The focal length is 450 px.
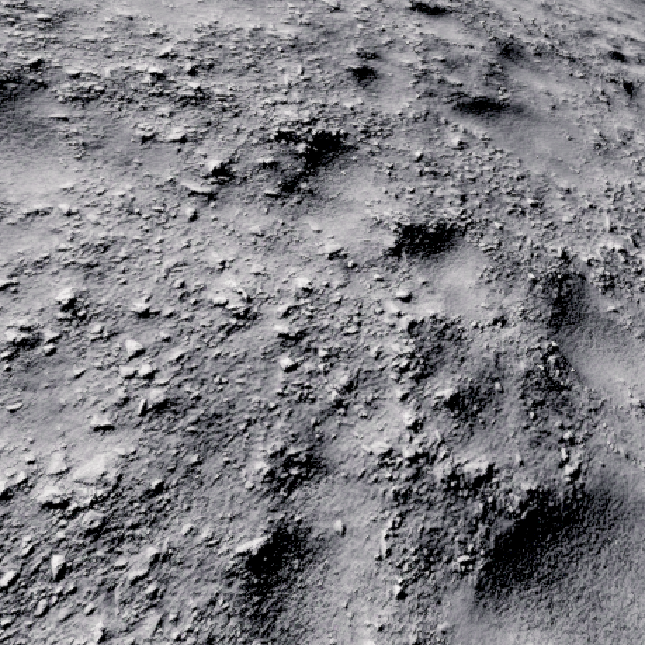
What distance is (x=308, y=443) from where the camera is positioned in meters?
2.15

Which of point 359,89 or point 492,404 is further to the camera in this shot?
point 359,89

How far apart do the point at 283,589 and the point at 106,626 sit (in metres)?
0.64

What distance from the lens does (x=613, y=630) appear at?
215 centimetres

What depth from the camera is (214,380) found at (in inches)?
85.3

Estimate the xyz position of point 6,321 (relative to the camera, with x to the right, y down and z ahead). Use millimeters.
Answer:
(-1432, -5, 2019)

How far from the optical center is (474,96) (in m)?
4.74

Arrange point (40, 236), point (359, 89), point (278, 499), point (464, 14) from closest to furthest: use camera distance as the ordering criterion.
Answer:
point (278, 499) < point (40, 236) < point (359, 89) < point (464, 14)

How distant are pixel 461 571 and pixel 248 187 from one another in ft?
8.12

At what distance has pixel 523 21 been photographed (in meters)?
6.60

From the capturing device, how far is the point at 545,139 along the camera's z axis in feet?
15.6

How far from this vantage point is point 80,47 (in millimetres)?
3225

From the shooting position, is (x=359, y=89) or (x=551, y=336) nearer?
(x=551, y=336)

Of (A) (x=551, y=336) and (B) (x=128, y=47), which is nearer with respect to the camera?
(A) (x=551, y=336)

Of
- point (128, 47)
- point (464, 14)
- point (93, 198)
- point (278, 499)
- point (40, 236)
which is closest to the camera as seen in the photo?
point (278, 499)

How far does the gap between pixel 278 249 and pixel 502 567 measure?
2040 millimetres

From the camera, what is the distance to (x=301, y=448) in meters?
2.12

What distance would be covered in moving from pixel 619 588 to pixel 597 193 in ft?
11.9

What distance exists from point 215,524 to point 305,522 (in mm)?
385

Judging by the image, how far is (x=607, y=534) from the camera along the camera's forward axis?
2.41 m

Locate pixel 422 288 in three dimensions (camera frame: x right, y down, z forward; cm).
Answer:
(65, -22, 294)

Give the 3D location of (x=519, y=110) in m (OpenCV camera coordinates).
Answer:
(2.14, -2.30, 4.92)

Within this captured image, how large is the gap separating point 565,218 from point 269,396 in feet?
10.8
